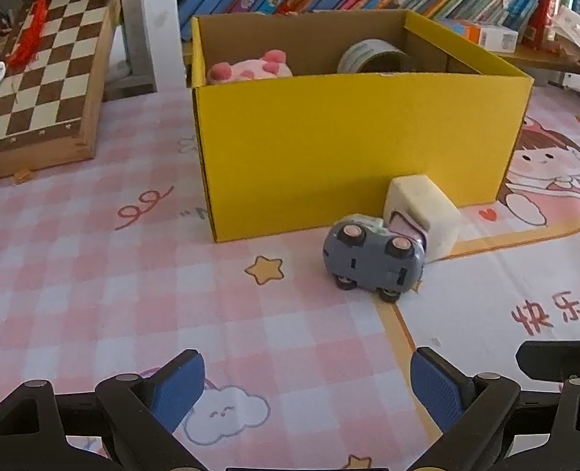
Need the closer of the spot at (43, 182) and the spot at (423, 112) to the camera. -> Out of the spot at (43, 182) and the spot at (423, 112), closest to the camera is the spot at (423, 112).
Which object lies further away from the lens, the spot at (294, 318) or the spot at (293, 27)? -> Of the spot at (294, 318) and the spot at (293, 27), the more remote from the camera is the spot at (293, 27).
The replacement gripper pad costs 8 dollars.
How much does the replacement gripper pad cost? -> 8 dollars
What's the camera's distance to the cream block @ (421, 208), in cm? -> The camera sees the cream block @ (421, 208) at a depth of 26.0 cm.
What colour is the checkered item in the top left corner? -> Brown and cream
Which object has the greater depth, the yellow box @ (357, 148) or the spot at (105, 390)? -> Of the yellow box @ (357, 148) and the spot at (105, 390), the one farther from the camera is the yellow box @ (357, 148).
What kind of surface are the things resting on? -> They are on a flat surface with a pale pink check pattern and small printed shapes.
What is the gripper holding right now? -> Nothing
